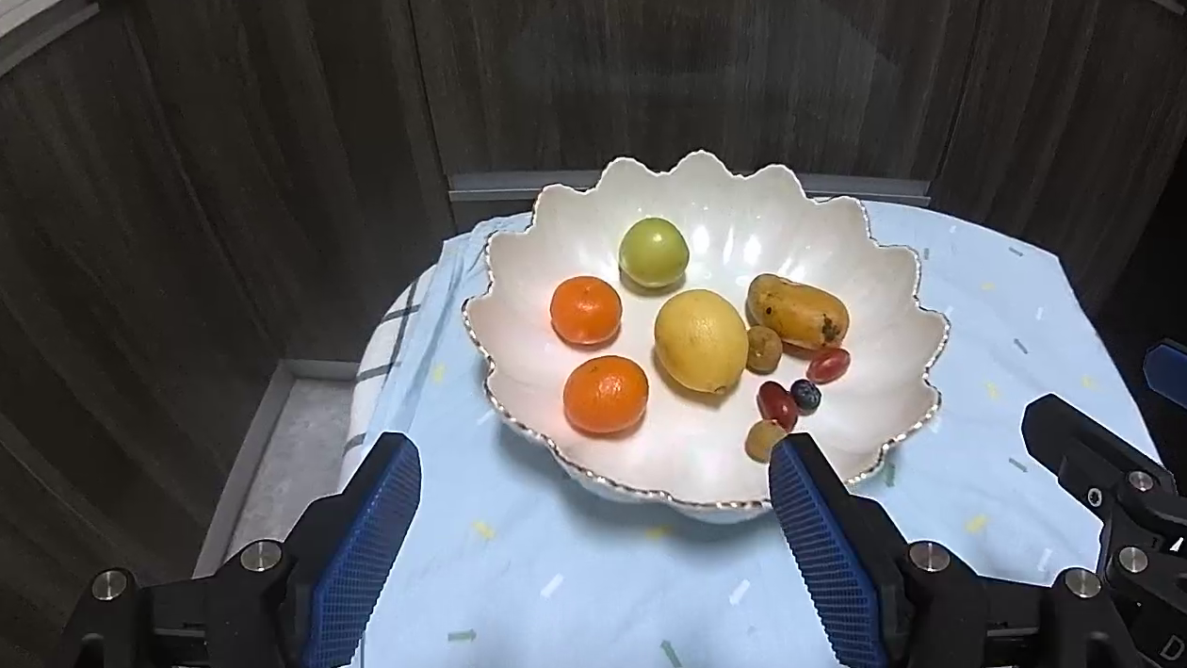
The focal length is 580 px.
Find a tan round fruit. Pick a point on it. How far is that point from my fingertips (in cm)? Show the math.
Where the fingertips would meet: pixel (592, 442), depth ≈ 13.1 cm
Tan round fruit: pixel (697, 332), depth ≈ 32.1 cm
Forward = object depth - fingertip depth = 32.1 - 13.1 = 19.0 cm
Right of the fingertips ≈ 5.8 cm
Down from the fingertips ≈ -1.2 cm
Total distance = √(forward² + right² + down²) = √(19.0² + 5.8² + (-1.2)²) = 19.9 cm
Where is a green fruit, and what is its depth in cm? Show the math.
Pixel: (656, 255)
Opposite edges: (654, 217), (654, 287)
Size in pixels = 287 - 217 = 70 px
True size ≈ 4.8 cm
Depth = focal length · true size / size in pixels = 580 · 4.8 / 70 = 39.8 cm
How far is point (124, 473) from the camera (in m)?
0.51
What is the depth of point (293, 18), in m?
0.51
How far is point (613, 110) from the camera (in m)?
0.58
